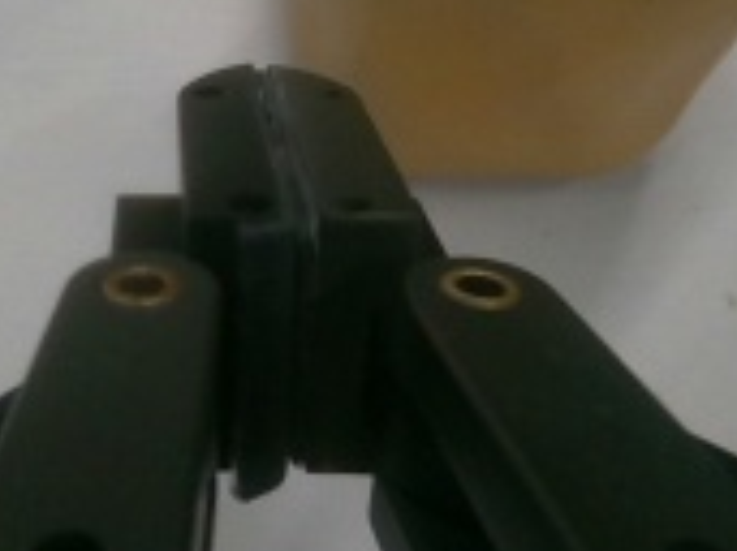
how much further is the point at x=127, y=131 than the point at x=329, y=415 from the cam 6.4 centimetres
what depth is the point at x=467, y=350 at 7.6 centimetres
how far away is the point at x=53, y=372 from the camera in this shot 6.7 centimetres
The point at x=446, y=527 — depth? 8.3 centimetres
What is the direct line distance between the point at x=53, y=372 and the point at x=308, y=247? 2.9 centimetres
